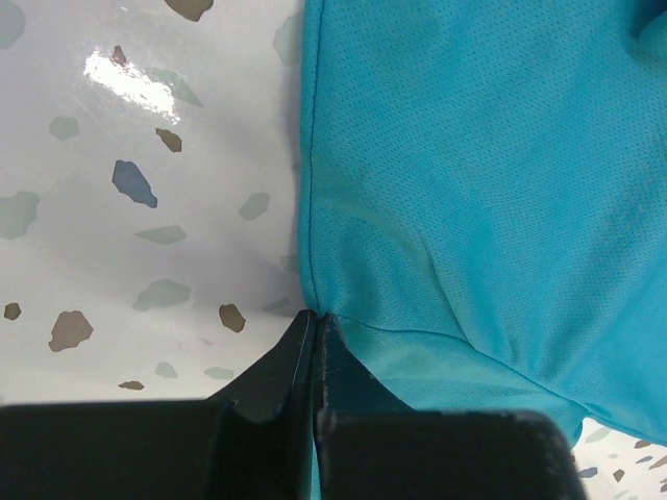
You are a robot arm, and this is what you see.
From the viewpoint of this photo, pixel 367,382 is 83 mm away.
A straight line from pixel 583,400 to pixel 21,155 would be 243 mm long.
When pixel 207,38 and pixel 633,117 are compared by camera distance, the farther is pixel 633,117.
